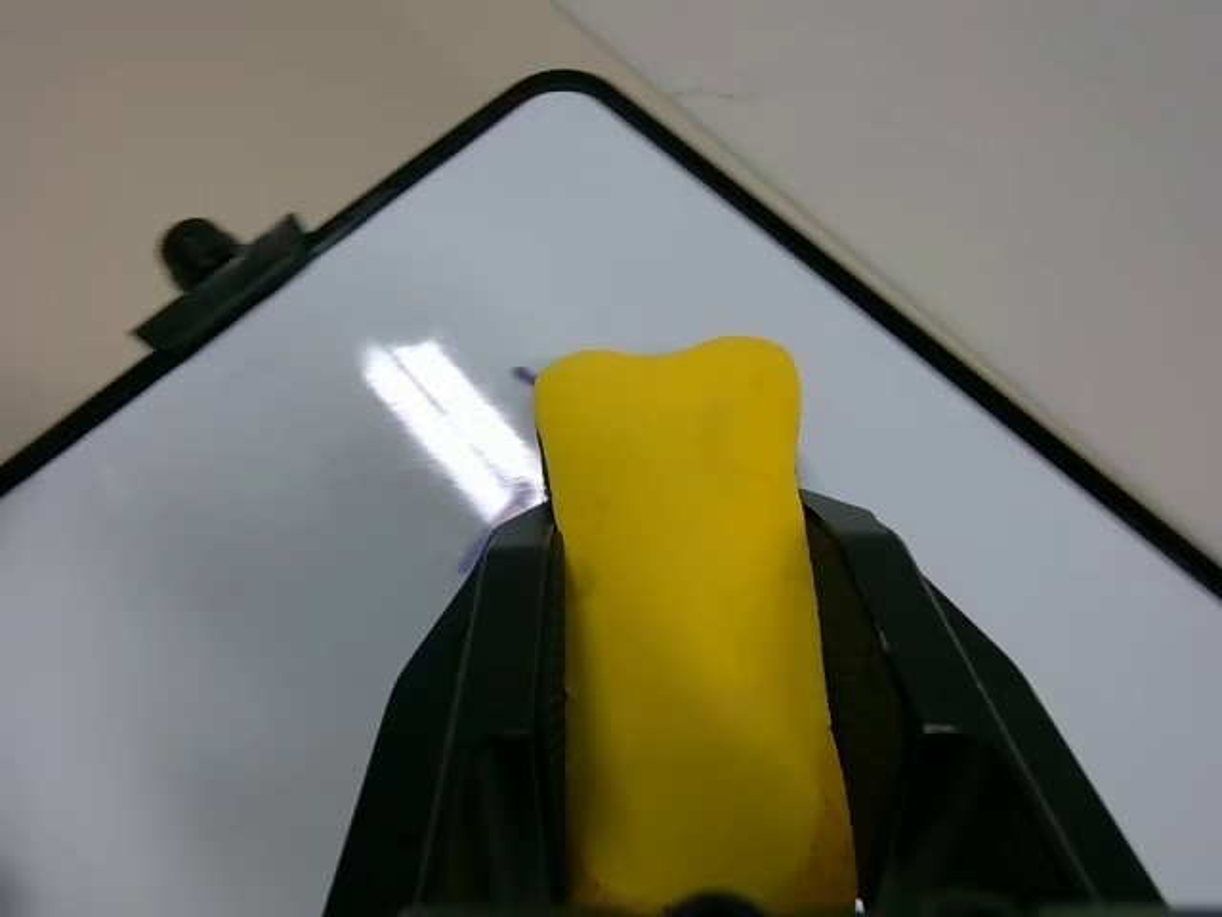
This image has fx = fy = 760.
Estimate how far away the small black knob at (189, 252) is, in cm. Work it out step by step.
Real size ≈ 1.1 cm
Edge pixels: (169, 267), (221, 229)
Apparent size = √((221 - 169)² + (267 - 229)²) = 64 px
Depth = focal length · real size / apparent size = 760 · 1.1 / 64 = 13.1 cm
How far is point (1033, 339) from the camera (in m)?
0.137
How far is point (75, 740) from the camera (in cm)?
10.4
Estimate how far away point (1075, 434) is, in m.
0.130
